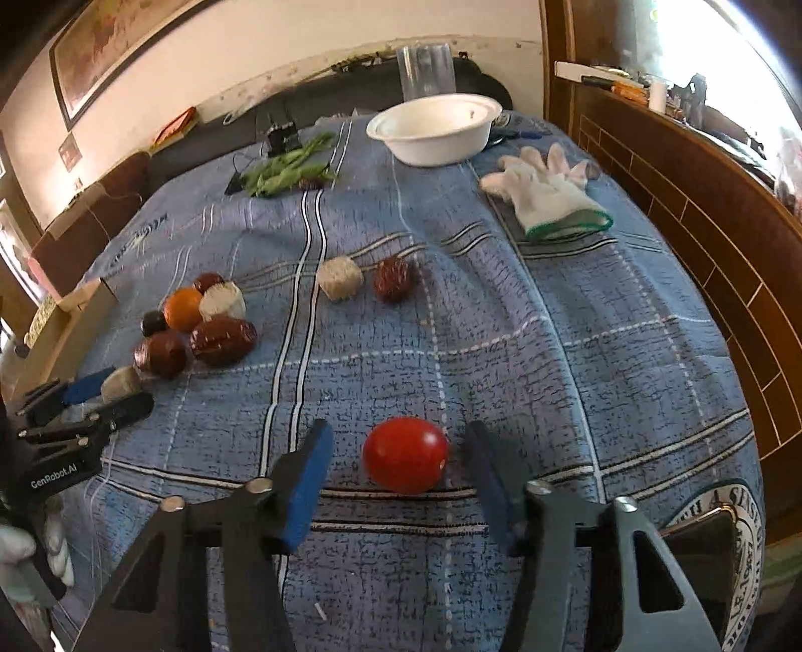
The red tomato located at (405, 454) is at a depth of 0.10 metres.
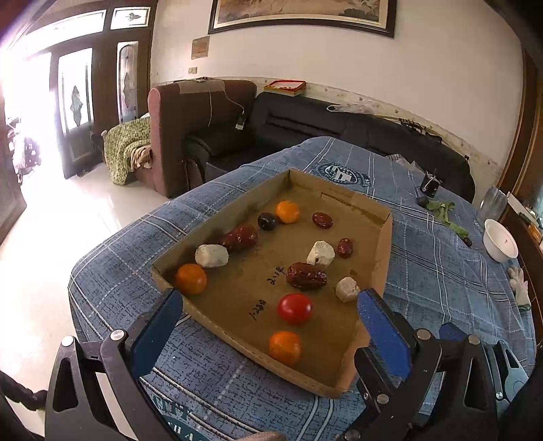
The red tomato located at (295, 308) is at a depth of 0.18 metres.
